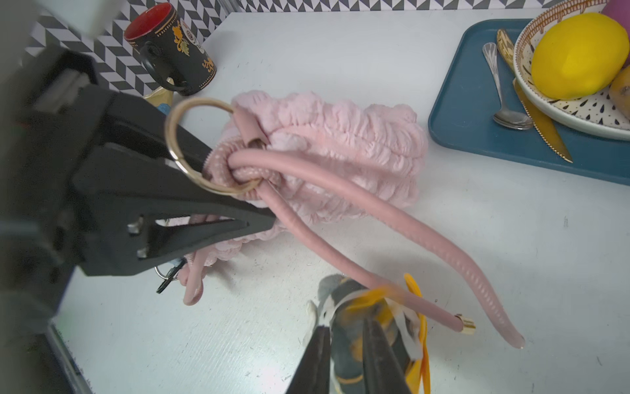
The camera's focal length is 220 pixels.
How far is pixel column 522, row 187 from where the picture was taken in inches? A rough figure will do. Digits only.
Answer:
9
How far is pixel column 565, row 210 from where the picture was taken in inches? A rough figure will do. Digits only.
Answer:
8
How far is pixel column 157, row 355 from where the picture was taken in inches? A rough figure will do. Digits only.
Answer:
10
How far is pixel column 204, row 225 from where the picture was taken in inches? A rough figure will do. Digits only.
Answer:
5
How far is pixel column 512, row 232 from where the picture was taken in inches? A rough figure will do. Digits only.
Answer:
8
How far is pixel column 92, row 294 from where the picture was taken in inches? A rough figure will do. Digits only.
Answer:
12
